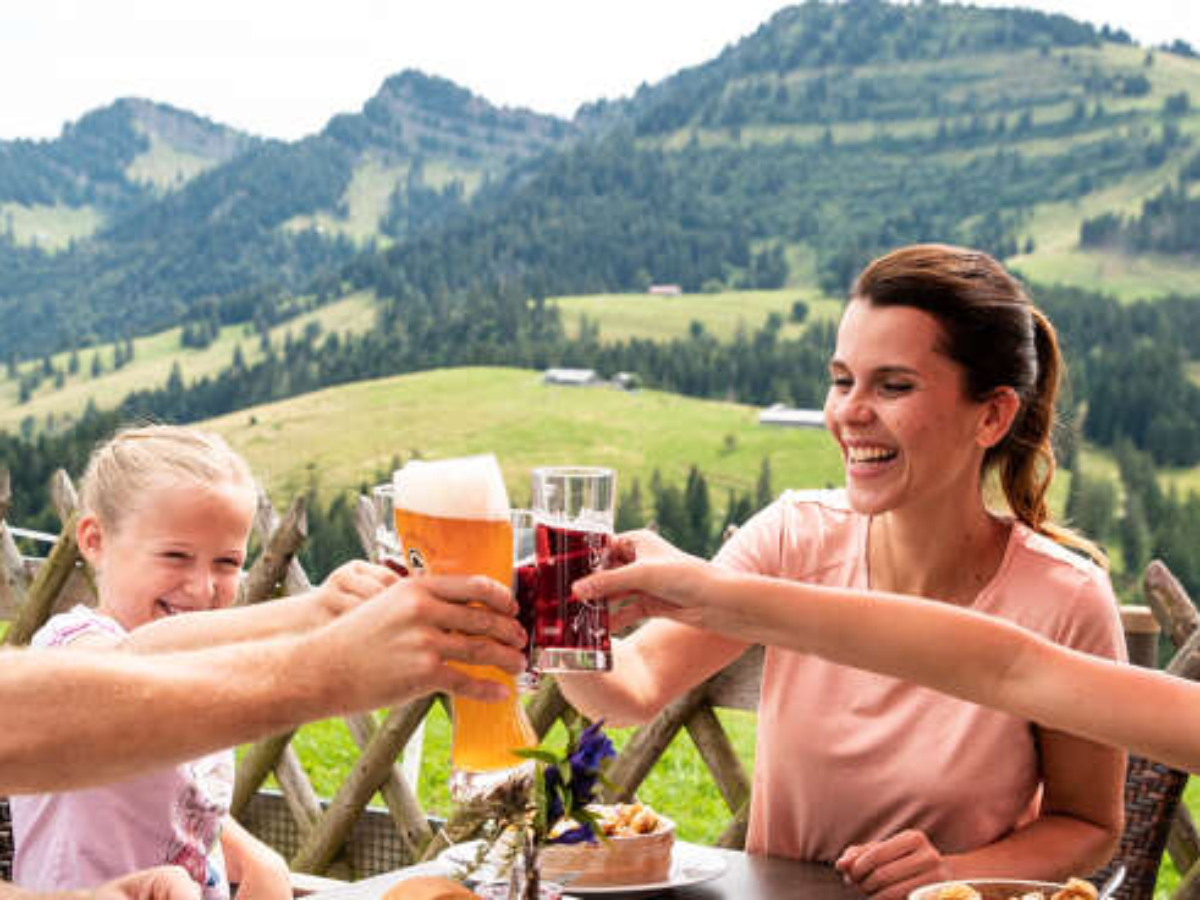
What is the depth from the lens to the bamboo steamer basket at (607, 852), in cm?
217.6
